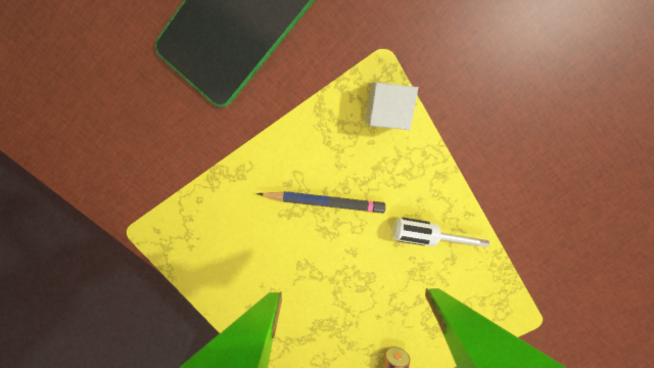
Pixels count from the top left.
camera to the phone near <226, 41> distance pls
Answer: 9.2 inches.
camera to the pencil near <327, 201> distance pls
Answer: 10.7 inches.
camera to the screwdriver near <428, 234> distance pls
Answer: 10.5 inches.
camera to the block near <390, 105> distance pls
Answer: 8.8 inches.
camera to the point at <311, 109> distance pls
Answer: 10.1 inches.
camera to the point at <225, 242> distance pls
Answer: 11.6 inches.
